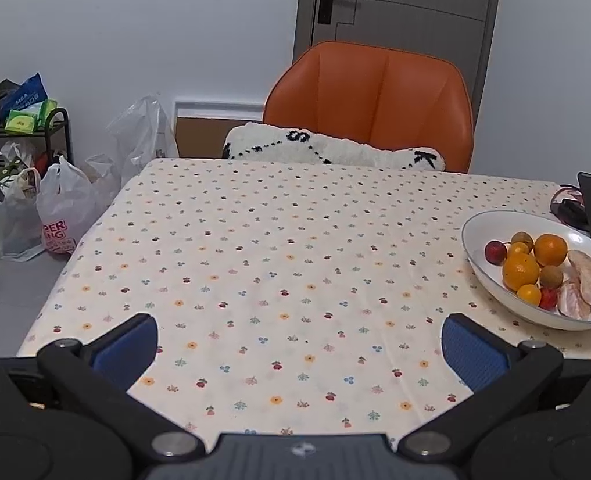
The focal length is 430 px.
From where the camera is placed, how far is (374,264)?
17.02 inches

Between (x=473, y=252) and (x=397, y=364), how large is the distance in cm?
17.0

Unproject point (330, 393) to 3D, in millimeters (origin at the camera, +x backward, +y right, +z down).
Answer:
(-289, 24, 107)

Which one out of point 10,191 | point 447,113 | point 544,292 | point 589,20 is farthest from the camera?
point 10,191

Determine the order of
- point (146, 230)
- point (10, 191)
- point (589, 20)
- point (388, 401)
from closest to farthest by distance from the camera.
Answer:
point (388, 401) → point (146, 230) → point (589, 20) → point (10, 191)

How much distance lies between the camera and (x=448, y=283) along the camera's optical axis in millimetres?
412

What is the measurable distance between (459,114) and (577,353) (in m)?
0.643

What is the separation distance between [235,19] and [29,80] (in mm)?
944

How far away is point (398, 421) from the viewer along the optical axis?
0.270 m

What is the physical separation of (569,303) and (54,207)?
153.8 cm

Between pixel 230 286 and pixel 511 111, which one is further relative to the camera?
pixel 511 111

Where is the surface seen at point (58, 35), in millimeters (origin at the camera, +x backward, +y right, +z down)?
(-1530, -1040, -875)

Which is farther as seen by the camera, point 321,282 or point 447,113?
point 447,113

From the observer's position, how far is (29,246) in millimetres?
1512

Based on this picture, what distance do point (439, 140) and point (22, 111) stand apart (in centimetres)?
164.6

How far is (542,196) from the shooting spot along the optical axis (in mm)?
641

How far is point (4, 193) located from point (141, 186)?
124.4 cm

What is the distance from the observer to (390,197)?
0.573 meters

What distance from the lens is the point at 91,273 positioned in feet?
1.227

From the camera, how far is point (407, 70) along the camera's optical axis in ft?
3.015

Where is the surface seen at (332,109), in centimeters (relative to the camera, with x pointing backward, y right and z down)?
(-97.2, 8.6, -30.2)

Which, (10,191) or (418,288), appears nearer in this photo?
(418,288)

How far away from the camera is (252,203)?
529 mm
